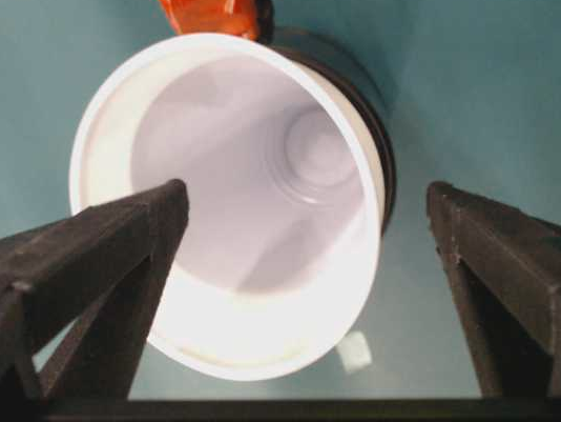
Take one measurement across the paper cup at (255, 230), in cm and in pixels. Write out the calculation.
Actual span ~ 8.0 cm
Edge pixels: (146, 48), (328, 351)
Span in pixels = sqrt((328 - 146)**2 + (351 - 48)**2) = 353 px
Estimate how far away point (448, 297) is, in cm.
25.4
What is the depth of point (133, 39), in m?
0.23
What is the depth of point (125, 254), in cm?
9.1
